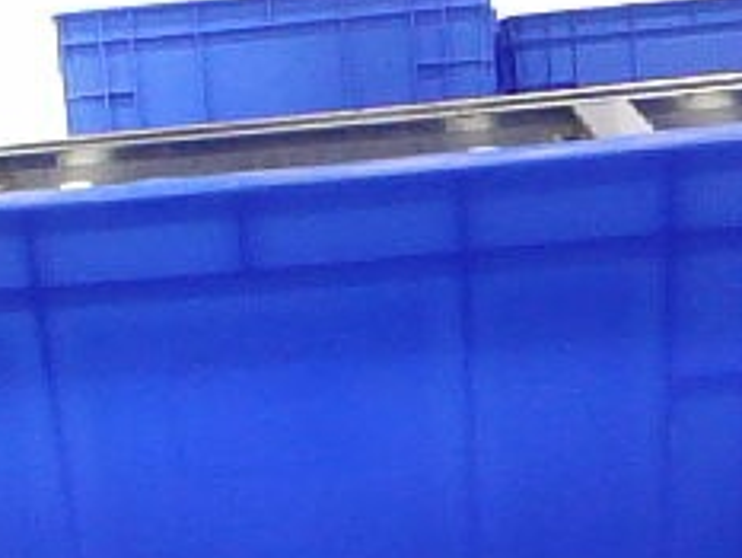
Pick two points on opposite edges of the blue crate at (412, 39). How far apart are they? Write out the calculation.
True span ≈ 42.0 cm
Edge pixels: (65, 75), (493, 33)
Apparent span = √((493 - 65)² + (75 - 33)²) = 430 px
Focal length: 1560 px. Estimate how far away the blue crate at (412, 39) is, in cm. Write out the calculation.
Depth = focal length × true span / apparent span = 1560 × 42.0 / 430 = 152.4 cm
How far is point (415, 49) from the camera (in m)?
1.531
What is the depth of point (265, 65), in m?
1.541
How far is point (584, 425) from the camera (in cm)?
52.3
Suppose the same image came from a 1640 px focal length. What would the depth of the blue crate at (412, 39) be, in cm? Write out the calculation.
Depth = focal length × true span / apparent span = 1640 × 42.0 / 430 = 160.2 cm
